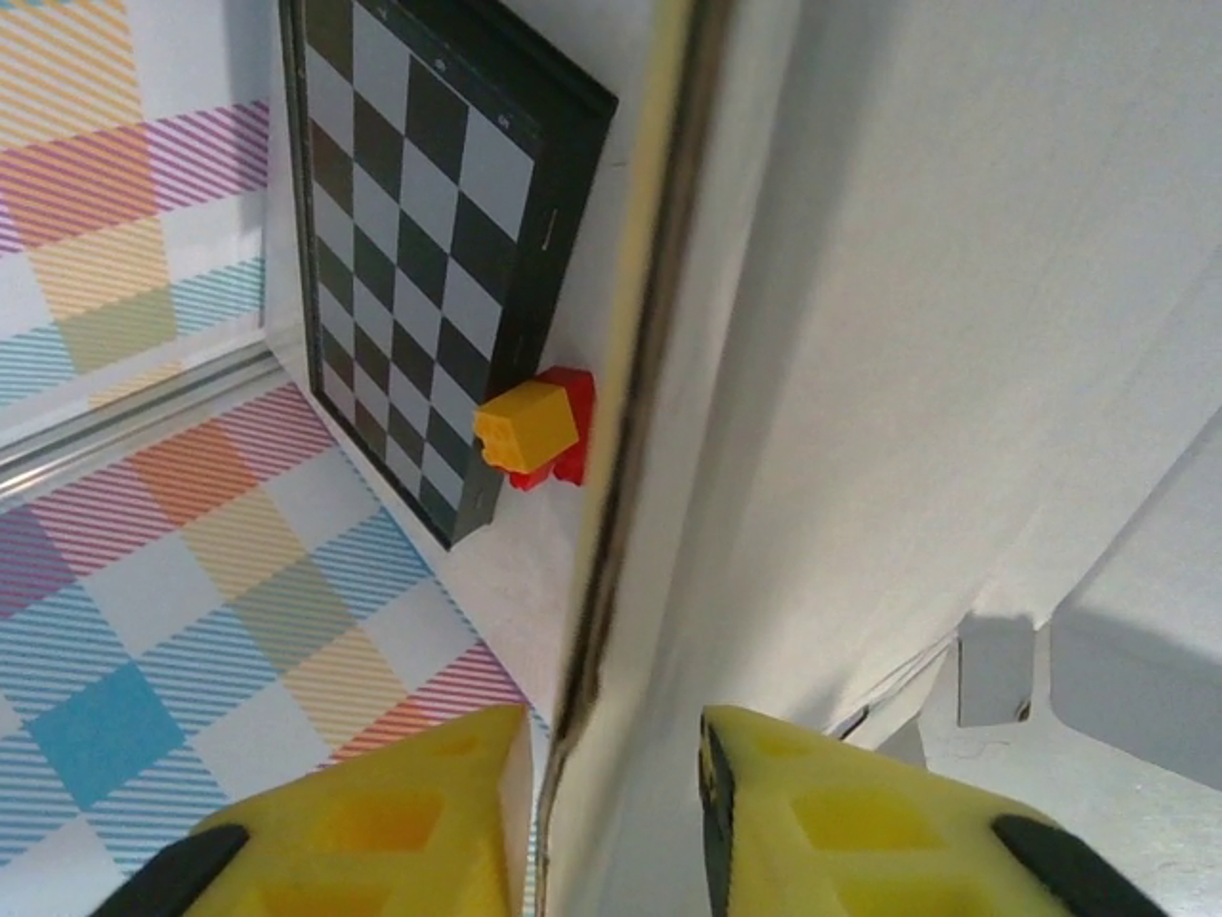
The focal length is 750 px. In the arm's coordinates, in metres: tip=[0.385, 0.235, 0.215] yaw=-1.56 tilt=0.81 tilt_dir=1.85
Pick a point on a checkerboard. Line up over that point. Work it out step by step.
Checkerboard: pixel (451, 138)
Going straight down, the gripper lands at: (1130, 269)
Gap right in the image: about -0.249 m
Gap up in the image: about 0.002 m
Image right, in the arm's axes = (cos(yaw), sin(yaw)) = (cos(-1.56), sin(-1.56)) = (0.011, -1.000)
Image up, in the arm's axes = (-sin(yaw), cos(yaw)) = (1.000, 0.011)
Move = gap right * image right + gap up * image up = -0.249 * (0.011, -1.000) + 0.002 * (1.000, 0.011) = (-0.001, 0.249) m
Goal = tip + move = (0.385, 0.235) + (-0.001, 0.249) = (0.384, 0.484) m
Length of the move = sqrt((-0.001)^2 + 0.249^2) = 0.249 m
Lined up before the move (within 0.02 m)? 0.249 >= 0.02, so no
